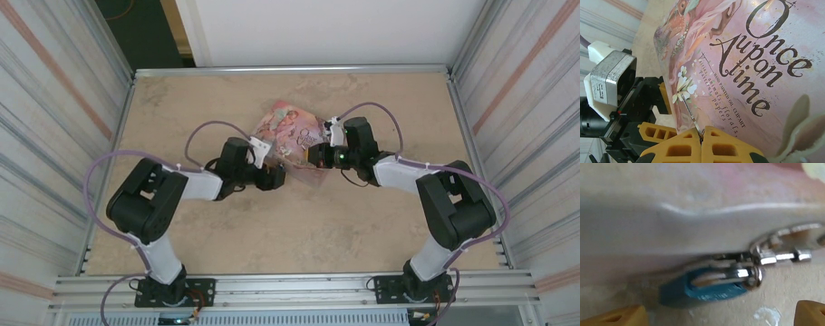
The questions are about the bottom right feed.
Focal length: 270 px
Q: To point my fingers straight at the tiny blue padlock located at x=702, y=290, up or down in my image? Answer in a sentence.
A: Pointing the TCP at the tiny blue padlock located at x=702, y=290 means moving it in the image up.
